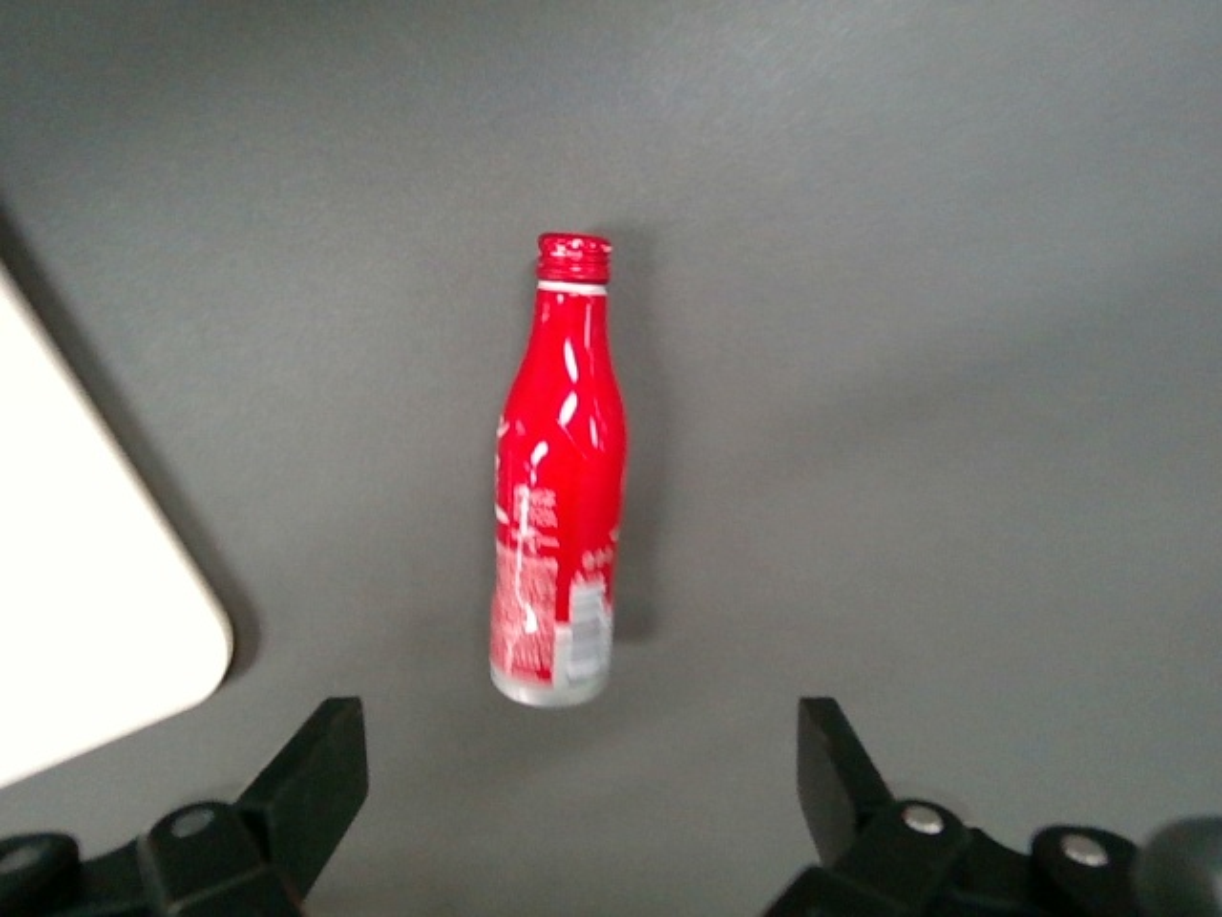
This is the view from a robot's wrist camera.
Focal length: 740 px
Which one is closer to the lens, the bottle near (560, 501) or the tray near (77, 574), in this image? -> The bottle is nearer the lens.
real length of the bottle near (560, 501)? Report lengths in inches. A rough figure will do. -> About 7 inches, I think.
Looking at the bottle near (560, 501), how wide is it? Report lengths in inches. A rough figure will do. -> My estimate is 2 inches.
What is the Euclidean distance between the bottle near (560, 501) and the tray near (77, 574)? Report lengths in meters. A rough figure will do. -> Somewhere around 0.24 meters.
